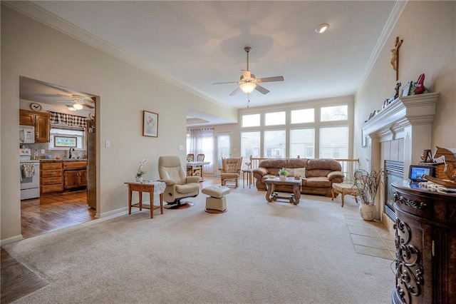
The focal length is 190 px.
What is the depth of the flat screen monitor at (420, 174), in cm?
143.1
